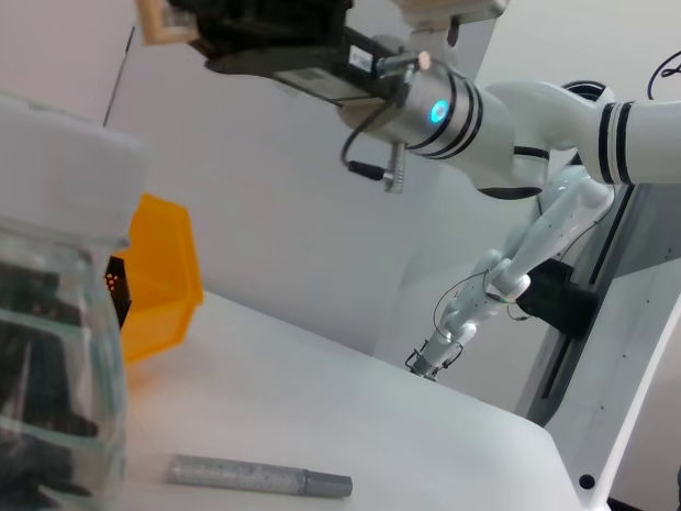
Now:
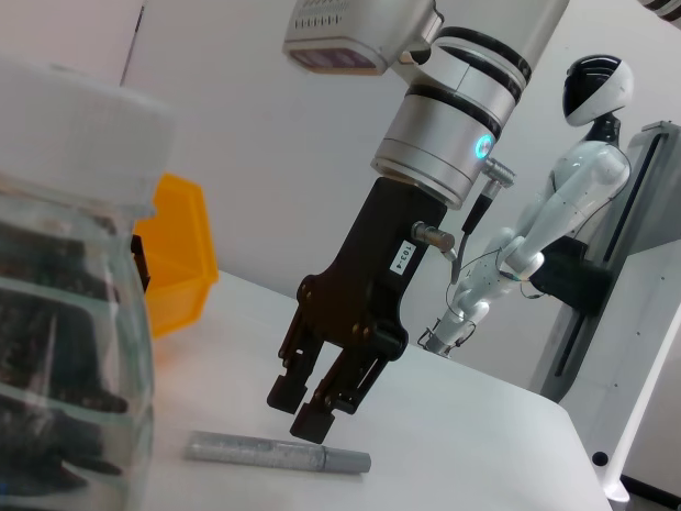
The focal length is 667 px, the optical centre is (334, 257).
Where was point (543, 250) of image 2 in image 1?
[529, 272]
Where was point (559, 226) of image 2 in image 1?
[545, 249]
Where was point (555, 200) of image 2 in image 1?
[541, 223]
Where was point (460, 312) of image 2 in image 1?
[448, 333]
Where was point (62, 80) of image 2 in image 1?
[39, 120]
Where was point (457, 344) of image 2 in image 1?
[444, 365]
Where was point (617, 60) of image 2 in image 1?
[602, 86]
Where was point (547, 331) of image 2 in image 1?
[534, 353]
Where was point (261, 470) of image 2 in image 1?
[242, 494]
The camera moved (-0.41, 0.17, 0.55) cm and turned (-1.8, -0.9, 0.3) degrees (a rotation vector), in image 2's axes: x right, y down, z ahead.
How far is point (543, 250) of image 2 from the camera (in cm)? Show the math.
Same point in image 1: (529, 272)
Lens distortion: small
Corrected for the turn = (529, 272) rotated by (1.8, 0.9, -0.3) degrees = (540, 250)
Disparity in x = 540 - 543 = -3 px, too small to triangulate
Depth by eye ≈ 191.1 cm
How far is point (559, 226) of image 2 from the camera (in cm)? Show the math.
Same point in image 1: (545, 249)
Lens distortion: small
Corrected for the turn = (545, 249) rotated by (1.8, 0.9, -0.3) degrees = (557, 227)
Disparity in x = 557 - 559 = -2 px, too small to triangulate
Depth by eye ≈ 181.0 cm
